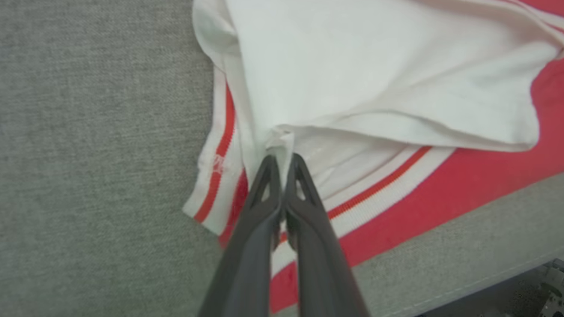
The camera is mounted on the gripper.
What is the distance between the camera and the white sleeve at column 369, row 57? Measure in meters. 0.117
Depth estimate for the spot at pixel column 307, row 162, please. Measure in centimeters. 11.5
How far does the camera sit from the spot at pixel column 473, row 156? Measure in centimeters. 13.9
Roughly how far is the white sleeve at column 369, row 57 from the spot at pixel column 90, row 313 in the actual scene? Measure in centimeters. 14.5
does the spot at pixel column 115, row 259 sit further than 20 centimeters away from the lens No.
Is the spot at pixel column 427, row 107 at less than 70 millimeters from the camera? No.
